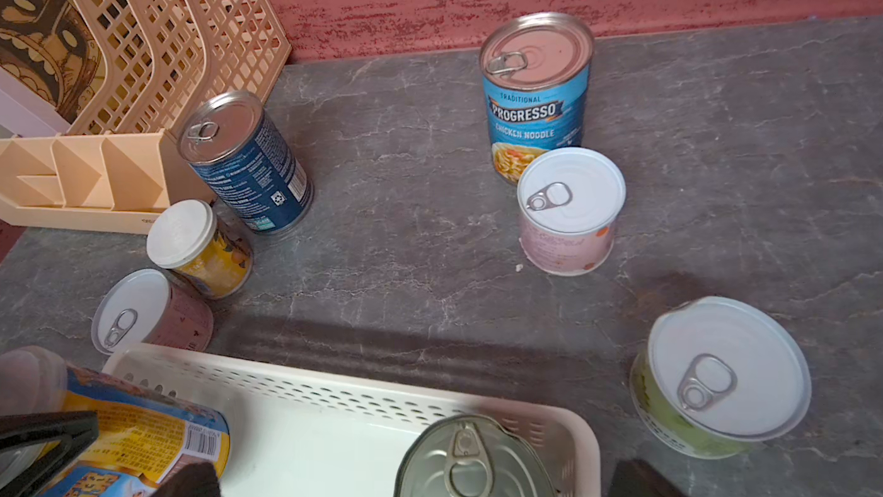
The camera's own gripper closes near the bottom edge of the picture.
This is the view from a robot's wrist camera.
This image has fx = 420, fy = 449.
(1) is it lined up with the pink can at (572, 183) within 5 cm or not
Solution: No
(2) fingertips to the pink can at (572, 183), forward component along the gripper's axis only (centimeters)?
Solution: ~24.5 cm
